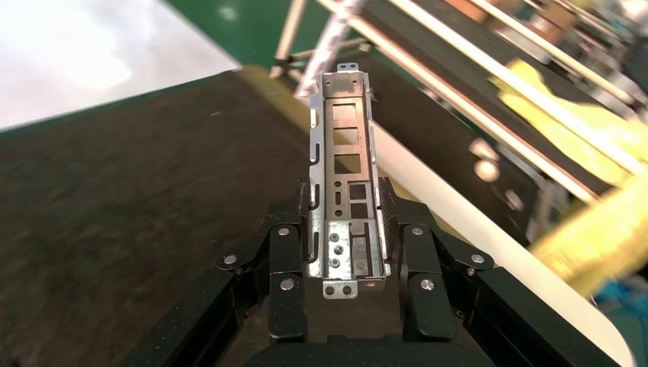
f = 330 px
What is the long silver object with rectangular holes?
A sheet-metal bracket.

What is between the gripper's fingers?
A long metal bracket with cutouts is between the gripper's fingers.

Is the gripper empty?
No, it is holding a metal part.

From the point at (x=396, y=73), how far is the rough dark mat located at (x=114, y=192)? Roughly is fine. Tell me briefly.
Somewhere around 152 centimeters.

